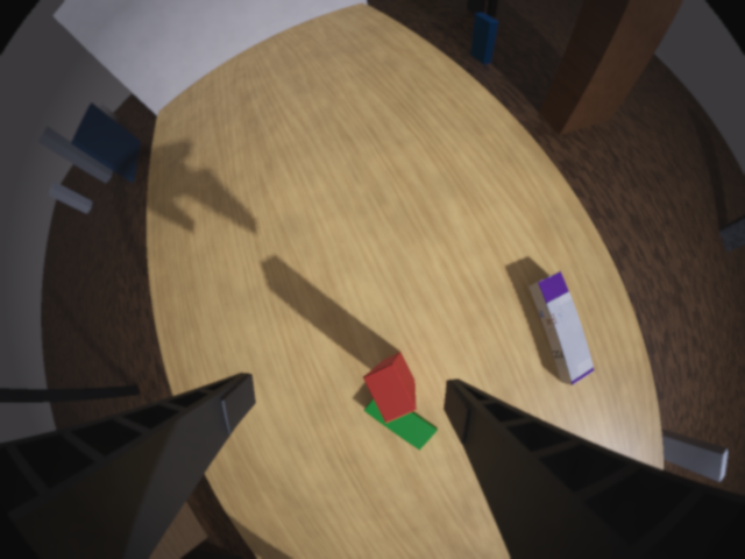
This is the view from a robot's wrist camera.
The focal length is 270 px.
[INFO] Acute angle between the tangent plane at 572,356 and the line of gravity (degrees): 89°
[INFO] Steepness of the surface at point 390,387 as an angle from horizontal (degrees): 0°
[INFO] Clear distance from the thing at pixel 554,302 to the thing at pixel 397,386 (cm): 16.0 cm
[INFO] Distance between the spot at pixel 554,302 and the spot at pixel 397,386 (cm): 20.1 cm
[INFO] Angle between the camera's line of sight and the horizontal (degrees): 76°
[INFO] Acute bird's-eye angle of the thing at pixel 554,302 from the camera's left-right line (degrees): 70°
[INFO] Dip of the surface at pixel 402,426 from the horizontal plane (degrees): 0°
